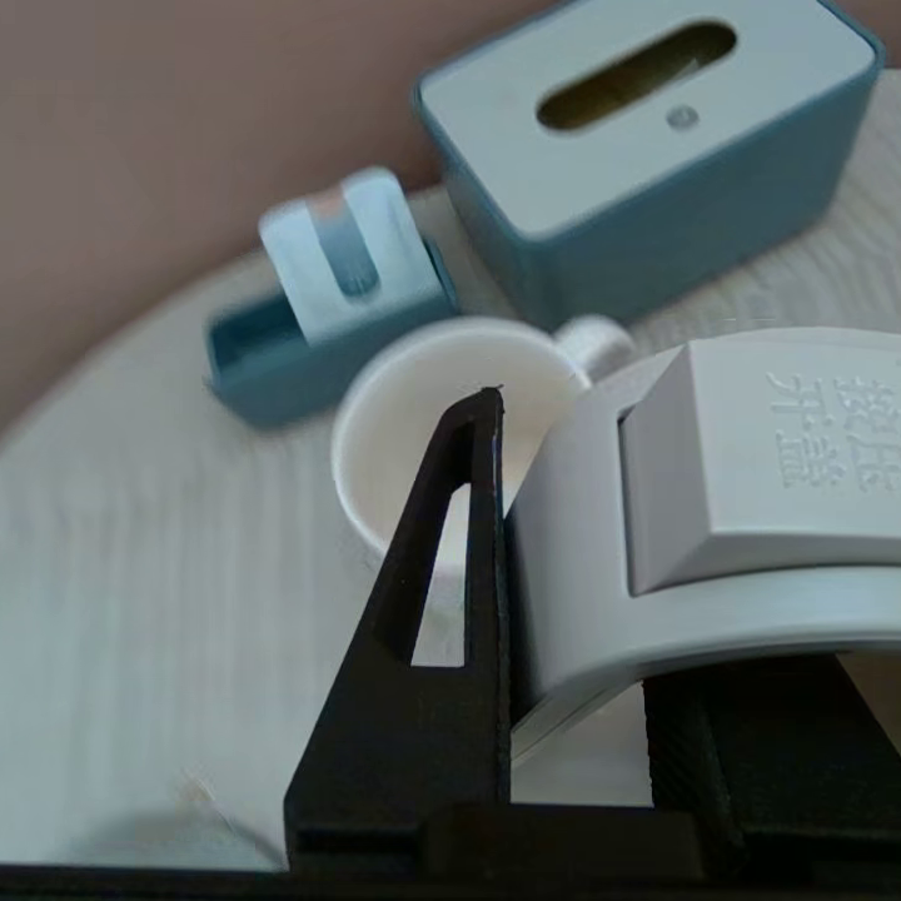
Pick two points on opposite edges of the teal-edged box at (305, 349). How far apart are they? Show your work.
Physical size ≈ 12.1 cm
Opposite edges: (207, 385), (454, 295)
Size in pixels = √((454 − 207)² + (385 − 295)²) = 263 px
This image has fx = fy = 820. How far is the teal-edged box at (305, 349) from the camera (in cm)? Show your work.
Distance = focal length × physical size ÷ size in pixels = 820 × 12.1 ÷ 263 = 37.7 cm
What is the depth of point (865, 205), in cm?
43.5
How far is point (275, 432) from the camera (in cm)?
42.1
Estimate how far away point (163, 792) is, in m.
0.342
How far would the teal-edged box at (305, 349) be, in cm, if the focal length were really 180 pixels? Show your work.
Distance = focal length × physical size ÷ size in pixels = 180 × 12.1 ÷ 263 = 8.3 cm
